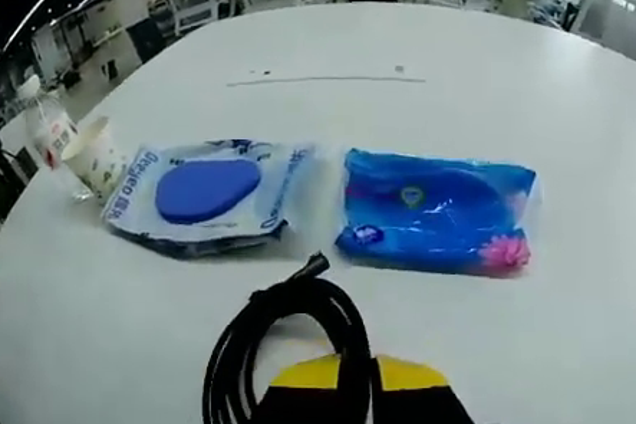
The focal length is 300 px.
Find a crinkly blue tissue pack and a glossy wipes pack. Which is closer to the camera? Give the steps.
Crinkly blue tissue pack: pixel (438, 212), depth ≈ 19.8 cm
Glossy wipes pack: pixel (206, 197), depth ≈ 22.7 cm
Compare the depths: 19.8 < 22.7
Answer: crinkly blue tissue pack
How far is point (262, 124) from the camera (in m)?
0.311
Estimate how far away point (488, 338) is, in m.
0.158
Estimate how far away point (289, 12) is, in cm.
72.1
